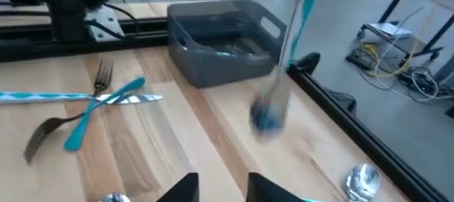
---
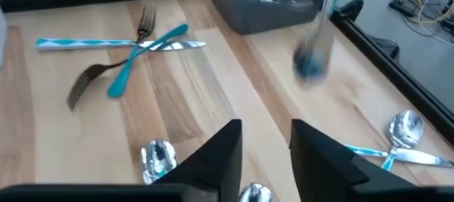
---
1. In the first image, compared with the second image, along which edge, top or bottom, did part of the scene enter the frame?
top
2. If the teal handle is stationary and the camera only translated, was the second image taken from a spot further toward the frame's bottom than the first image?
yes
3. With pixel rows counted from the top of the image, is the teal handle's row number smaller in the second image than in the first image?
yes
